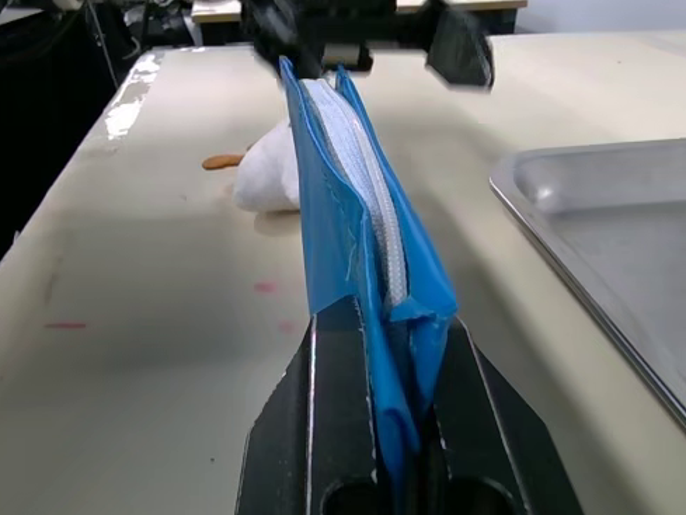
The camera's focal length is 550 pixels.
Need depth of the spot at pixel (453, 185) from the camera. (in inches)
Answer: 13.0 inches.
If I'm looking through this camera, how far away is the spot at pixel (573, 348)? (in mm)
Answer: 208 millimeters.
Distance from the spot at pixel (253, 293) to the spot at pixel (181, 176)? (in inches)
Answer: 5.7 inches.
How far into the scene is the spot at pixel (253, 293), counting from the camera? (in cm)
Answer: 24.0 centimeters.
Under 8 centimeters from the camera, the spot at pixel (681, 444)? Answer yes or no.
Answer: No.
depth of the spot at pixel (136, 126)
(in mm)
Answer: 437 millimeters.
